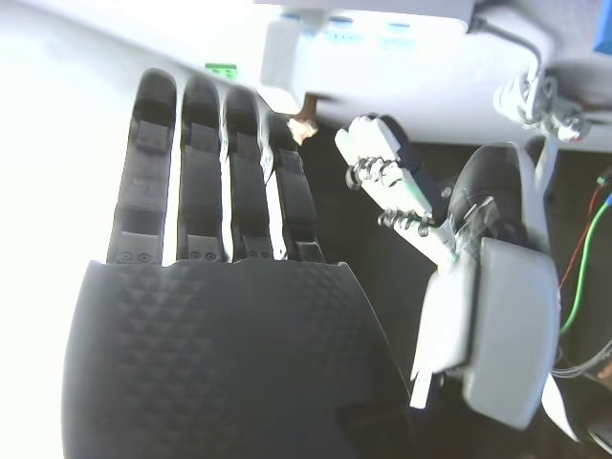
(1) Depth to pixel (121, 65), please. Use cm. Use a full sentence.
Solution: Measured from the camera, pixel (121, 65) is 46.8 centimetres away.
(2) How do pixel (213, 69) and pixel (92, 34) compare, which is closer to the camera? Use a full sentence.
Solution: Depth-wise, of pixel (213, 69) and pixel (92, 34), the nearer is pixel (92, 34).
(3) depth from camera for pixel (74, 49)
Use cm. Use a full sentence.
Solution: From the viewpoint of this photo, pixel (74, 49) is 41.9 centimetres away.
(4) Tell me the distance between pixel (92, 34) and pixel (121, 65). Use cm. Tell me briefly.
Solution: Straight-line distance, pixel (92, 34) to pixel (121, 65): 4.9 centimetres.
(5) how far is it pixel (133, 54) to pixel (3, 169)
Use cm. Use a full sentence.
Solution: From pixel (133, 54) to pixel (3, 169) it is 24.8 centimetres.
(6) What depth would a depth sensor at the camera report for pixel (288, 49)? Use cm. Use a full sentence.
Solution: Pixel (288, 49) lies at roughly 28.7 centimetres from the camera.
